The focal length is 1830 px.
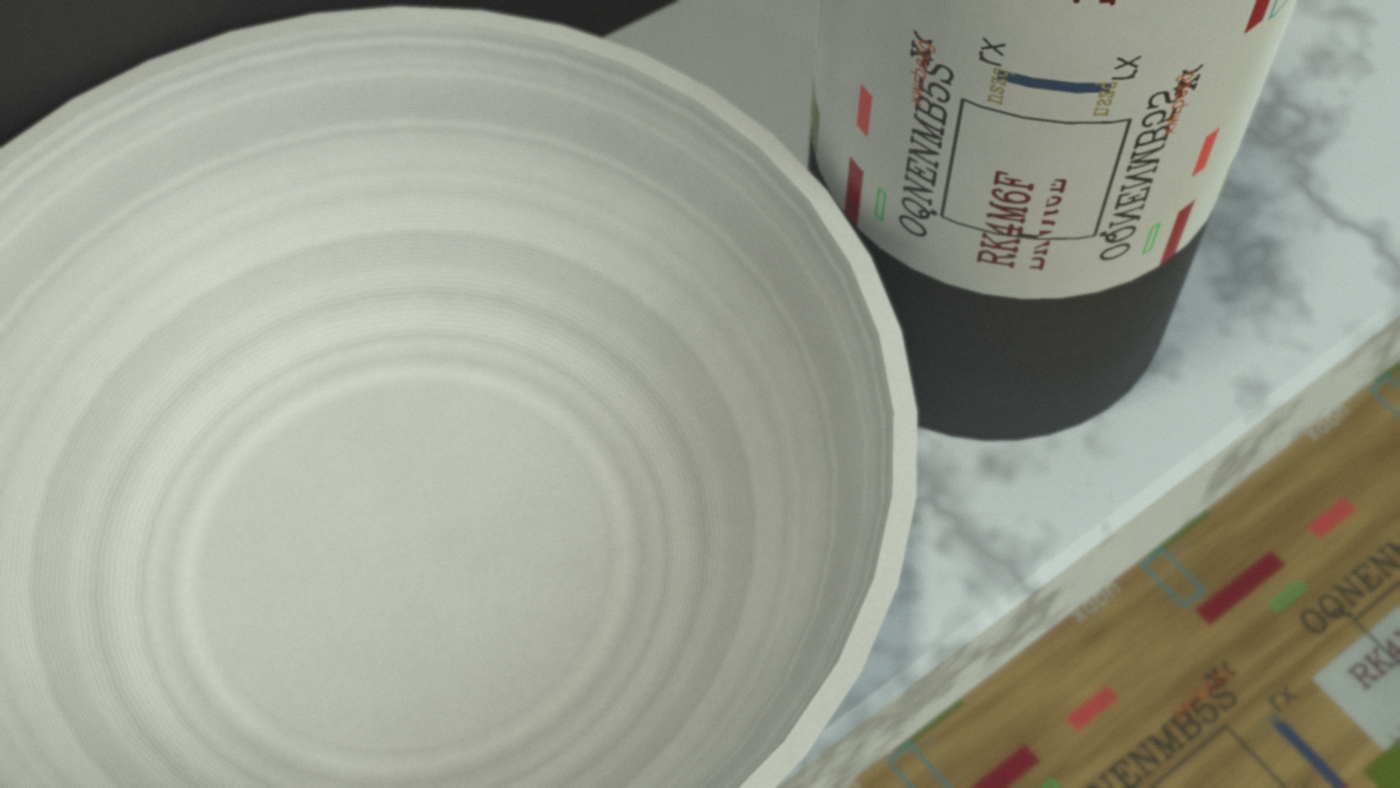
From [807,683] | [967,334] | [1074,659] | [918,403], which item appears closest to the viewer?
[807,683]

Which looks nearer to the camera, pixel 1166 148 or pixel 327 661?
pixel 1166 148

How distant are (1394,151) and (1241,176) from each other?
2.7 cm

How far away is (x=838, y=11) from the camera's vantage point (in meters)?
0.231

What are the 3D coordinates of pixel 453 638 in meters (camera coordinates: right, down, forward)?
(-0.035, 0.035, 0.264)

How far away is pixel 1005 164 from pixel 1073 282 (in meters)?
0.028

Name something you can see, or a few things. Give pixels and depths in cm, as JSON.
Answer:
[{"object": "bowl", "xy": [433, 422], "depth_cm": 28.2}]

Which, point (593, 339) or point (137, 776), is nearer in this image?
point (137, 776)

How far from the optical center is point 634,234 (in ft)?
0.912

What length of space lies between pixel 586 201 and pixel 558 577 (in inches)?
2.27

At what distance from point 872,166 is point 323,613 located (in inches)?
4.01

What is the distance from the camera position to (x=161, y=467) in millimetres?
275

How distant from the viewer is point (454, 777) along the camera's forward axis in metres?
0.252

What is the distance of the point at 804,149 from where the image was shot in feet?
1.030

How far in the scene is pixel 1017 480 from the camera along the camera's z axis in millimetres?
281

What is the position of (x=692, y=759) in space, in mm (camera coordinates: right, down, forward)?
(-1, 47, 236)

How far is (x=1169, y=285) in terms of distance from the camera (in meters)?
0.263

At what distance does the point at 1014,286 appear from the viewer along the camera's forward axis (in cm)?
24.8
